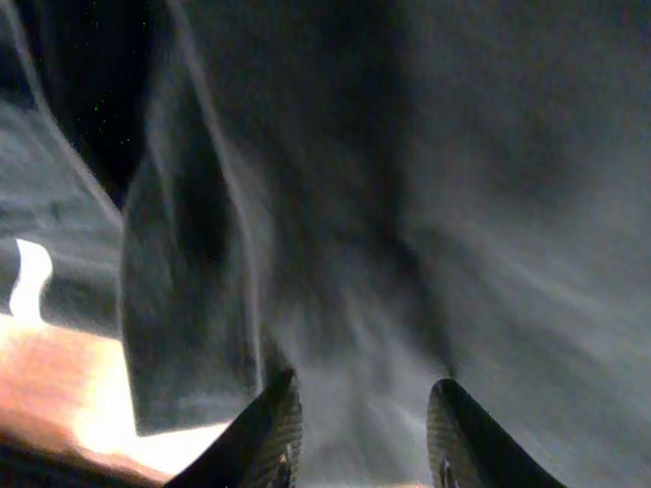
Input: I need to know whether the dark cloth at (463, 178) is less than 10 centimetres from the hand's fingertips. Return a boolean.
Output: True
